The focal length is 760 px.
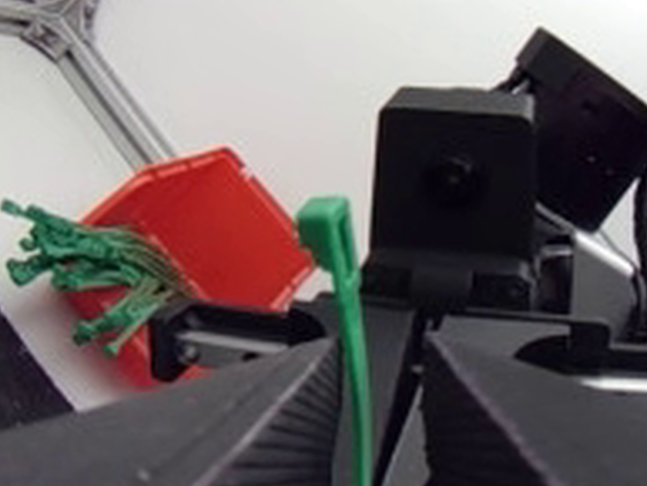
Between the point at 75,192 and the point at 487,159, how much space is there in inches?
22.41

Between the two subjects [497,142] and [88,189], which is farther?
[88,189]

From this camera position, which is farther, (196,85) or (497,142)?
(196,85)

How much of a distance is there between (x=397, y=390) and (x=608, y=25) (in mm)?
677

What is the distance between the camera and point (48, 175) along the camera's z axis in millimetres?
673

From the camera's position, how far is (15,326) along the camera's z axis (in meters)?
0.503

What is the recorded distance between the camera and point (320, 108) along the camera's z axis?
811 millimetres

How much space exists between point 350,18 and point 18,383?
1.710 feet

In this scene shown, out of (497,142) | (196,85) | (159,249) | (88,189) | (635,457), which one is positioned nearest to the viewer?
(635,457)

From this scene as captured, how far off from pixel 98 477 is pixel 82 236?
1.468 feet

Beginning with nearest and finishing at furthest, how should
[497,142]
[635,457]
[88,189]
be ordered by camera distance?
[635,457], [497,142], [88,189]

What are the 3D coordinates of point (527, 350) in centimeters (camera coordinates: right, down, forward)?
(4.7, 2.6, 17.2)

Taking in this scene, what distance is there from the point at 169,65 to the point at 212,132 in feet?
0.310

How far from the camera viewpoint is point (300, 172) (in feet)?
2.715

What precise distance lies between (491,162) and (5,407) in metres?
0.352

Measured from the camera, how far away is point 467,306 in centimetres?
20.0

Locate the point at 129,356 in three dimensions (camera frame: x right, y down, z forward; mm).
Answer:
(-145, 87, 552)

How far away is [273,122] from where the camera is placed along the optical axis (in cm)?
82.6

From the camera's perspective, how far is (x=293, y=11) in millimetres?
801

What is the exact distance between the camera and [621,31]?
72.4 cm

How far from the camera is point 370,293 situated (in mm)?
211

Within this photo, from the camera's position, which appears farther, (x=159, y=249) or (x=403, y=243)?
(x=159, y=249)

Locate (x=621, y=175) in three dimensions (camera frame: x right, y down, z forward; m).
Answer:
(0.105, -0.022, 0.252)
